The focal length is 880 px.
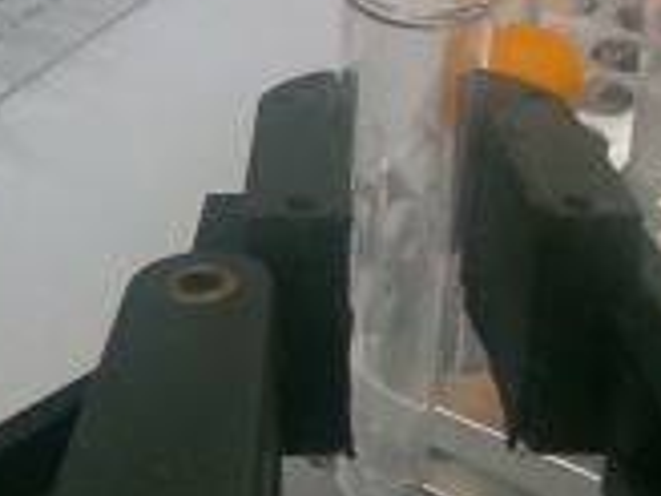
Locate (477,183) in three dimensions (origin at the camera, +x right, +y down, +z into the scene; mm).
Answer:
(16, -7, 94)

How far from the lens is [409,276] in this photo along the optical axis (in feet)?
0.318

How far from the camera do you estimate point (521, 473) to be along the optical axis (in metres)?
0.162

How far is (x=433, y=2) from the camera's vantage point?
8.8 centimetres

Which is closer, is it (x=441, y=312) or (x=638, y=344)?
(x=638, y=344)

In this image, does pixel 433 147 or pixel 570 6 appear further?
pixel 570 6

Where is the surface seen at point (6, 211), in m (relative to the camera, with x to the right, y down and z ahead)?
(-0.115, -0.013, 0.311)

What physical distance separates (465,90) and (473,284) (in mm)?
22

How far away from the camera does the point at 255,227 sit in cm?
7.8

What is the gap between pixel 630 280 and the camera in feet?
0.251

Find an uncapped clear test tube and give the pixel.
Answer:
[405,219]

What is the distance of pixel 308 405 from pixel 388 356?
19mm

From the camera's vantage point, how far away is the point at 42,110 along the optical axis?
0.354 m

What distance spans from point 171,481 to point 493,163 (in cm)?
4.9

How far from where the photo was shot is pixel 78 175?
32.5 centimetres

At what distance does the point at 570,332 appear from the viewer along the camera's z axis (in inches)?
3.16

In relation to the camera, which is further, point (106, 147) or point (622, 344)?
point (106, 147)

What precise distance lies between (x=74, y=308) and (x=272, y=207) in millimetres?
216
